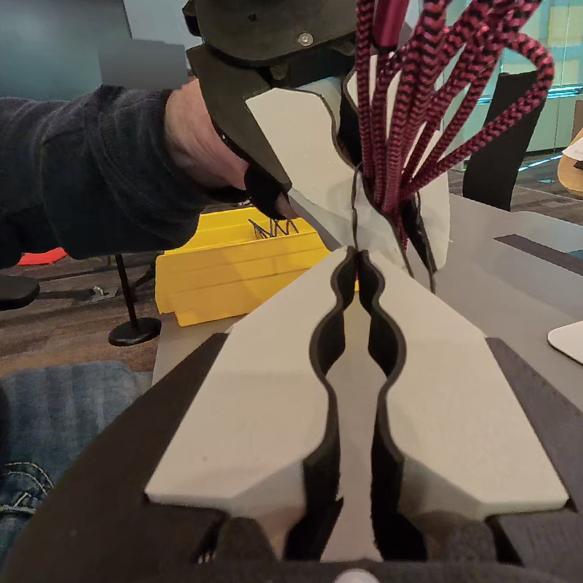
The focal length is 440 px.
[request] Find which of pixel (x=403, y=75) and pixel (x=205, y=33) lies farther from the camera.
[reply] pixel (x=205, y=33)
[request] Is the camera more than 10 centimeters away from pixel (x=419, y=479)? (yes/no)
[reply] no
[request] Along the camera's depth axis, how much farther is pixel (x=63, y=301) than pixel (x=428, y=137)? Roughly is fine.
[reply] approx. 272 centimeters
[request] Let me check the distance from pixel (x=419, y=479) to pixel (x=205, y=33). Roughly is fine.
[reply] approx. 18 centimeters
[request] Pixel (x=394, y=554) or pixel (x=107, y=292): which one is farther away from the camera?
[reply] pixel (x=107, y=292)
